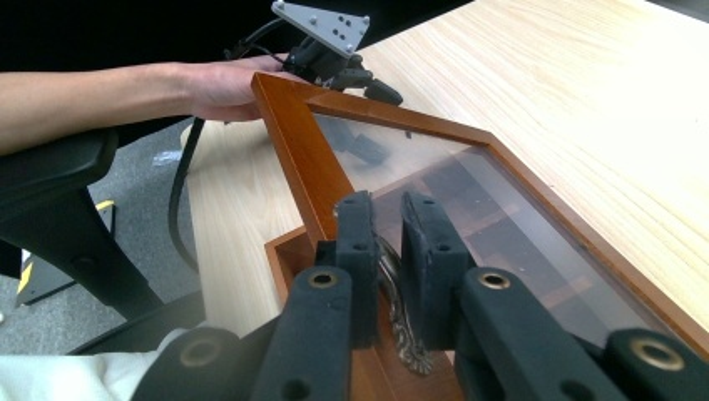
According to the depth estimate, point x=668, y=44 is 39.4 cm from the camera.
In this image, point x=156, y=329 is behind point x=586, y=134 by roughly 12.6 cm.
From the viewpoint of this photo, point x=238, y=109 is 37.6 cm away.
